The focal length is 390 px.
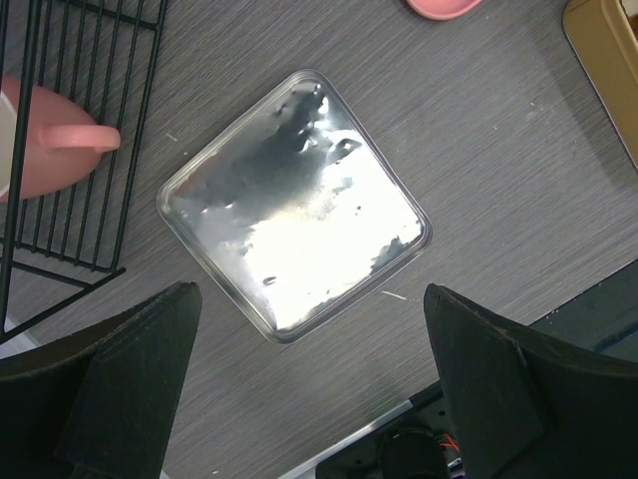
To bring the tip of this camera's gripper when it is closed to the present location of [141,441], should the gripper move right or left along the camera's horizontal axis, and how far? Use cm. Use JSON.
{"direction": "left", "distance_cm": 4.3}

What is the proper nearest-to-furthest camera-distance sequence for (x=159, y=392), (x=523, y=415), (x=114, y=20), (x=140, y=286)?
(x=523, y=415)
(x=159, y=392)
(x=114, y=20)
(x=140, y=286)

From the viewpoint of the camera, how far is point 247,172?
34.1 cm

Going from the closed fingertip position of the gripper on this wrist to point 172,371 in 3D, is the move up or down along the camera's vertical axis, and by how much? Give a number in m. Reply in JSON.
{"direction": "down", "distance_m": 0.022}

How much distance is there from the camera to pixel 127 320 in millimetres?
101

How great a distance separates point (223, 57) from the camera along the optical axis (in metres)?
0.320

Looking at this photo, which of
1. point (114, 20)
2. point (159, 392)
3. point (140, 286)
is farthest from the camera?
point (140, 286)

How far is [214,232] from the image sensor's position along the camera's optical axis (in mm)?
354

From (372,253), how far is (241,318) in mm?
139

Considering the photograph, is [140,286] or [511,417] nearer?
[511,417]

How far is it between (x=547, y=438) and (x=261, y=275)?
0.307 meters

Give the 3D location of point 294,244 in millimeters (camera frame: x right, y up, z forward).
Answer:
(-23, -3, 355)

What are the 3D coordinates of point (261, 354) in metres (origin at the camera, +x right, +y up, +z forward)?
(-0.057, -0.111, 0.384)

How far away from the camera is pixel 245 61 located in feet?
1.052

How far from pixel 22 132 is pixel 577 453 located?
0.862 ft

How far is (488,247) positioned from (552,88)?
14.1 centimetres

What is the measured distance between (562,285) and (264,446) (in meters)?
0.336

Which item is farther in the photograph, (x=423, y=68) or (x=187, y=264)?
(x=187, y=264)

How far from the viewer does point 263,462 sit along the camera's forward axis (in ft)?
1.358

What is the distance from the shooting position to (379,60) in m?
0.318

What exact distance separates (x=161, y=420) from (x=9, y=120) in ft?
0.672

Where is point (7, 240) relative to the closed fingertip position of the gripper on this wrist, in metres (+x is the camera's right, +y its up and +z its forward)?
(-0.171, 0.019, 0.067)

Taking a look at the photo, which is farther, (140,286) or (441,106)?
(140,286)

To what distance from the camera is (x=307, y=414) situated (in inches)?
15.69

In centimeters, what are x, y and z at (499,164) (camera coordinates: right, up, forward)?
(15.5, 6.6, 33.4)

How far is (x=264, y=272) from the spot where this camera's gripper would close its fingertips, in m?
0.219

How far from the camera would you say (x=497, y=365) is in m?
0.090
